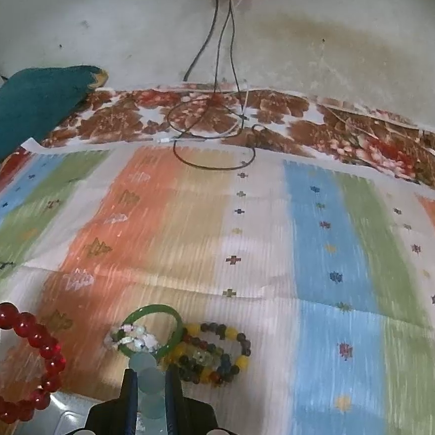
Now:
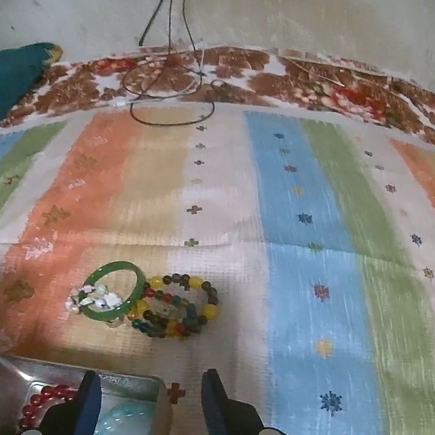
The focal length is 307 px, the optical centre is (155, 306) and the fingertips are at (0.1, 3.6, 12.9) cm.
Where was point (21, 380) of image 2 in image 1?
[54, 408]
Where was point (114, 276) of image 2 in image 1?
[153, 319]
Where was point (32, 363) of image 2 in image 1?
[66, 394]
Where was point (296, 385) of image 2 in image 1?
out of view
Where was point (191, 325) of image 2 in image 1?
[224, 374]
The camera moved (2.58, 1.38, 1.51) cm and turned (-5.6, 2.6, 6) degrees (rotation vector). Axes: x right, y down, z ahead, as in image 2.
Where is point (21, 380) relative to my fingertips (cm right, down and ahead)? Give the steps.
Match in image 1: (54, 408)
Lens distortion: too large to triangulate
Depth by eye ≈ 24.9 cm
Right of the camera ≈ -12.0 cm
Down from the camera ≈ 6.6 cm
From the fingertips = (right, down, depth) - fingertips = (-12.0, 6.6, 24.9) - (0.1, 3.6, 12.9) = (-12.1, 3.0, 12.0) cm
Between the fingers? no
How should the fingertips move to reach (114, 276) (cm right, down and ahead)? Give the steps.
Match in image 1: (153, 319)
Lens distortion: small
Corrected for the turn = (153, 319) rotated by (5.6, -2.6, -6) degrees = (139, 290)
Parallax in x = 139 - 114 = 25 px
Pixels from centre = 139 - 155 = -16 px
Depth = (focal length * move right - pixels from centre * move ahead) / parallax = (307 * 2.58 - (-16) * 1.51) / 25 = (792.06 - (-24.16)) / 25 = 816.22 / 25 = 32.6 cm
Right of the camera = (x - centre x) * depth / focal length = (114 - 155) * 32.6 / 307 = -4.4 cm
Down from the camera = (y - centre y) * depth / focal length = (276 - 306) * 32.6 / 307 = -3.2 cm
From the fingertips = (right, down, depth) - fingertips = (-4.4, -3.2, 32.6) - (0.1, 3.6, 12.9) = (-4.5, -6.8, 19.7) cm
Between the fingers? no
